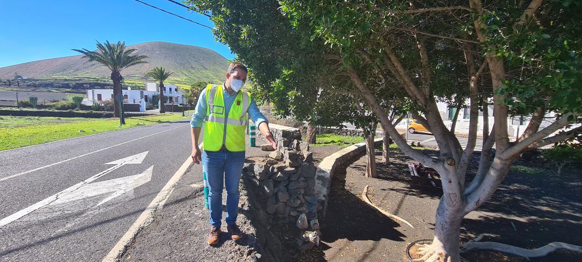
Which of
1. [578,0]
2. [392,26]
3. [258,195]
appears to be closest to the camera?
[578,0]

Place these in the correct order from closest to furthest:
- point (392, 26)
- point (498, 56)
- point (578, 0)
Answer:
1. point (578, 0)
2. point (498, 56)
3. point (392, 26)

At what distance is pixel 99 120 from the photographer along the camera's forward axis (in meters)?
28.4

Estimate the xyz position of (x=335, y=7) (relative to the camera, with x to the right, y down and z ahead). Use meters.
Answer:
(0.51, -1.41, 3.44)

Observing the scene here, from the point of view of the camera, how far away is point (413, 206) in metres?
6.92

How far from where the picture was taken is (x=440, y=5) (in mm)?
4535

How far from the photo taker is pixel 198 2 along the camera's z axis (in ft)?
18.3

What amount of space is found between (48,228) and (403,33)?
18.5 feet

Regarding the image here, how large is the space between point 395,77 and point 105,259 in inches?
174

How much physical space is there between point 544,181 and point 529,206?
3164 millimetres

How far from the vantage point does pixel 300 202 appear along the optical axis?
5.38 m

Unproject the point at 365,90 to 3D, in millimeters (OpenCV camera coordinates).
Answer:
(1180, -639, 4777)

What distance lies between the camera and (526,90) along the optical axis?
2.61 m

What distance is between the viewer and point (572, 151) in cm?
1036

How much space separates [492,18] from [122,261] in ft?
14.6

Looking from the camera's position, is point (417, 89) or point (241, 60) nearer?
point (417, 89)

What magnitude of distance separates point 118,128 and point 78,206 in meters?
17.1

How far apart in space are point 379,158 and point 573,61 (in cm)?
1012

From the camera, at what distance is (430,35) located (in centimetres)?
373

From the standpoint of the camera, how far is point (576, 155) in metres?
9.90

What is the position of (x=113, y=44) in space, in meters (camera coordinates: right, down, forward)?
(-19.31, -9.38, 32.84)

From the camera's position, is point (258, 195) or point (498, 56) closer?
point (498, 56)

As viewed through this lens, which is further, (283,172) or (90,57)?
(90,57)
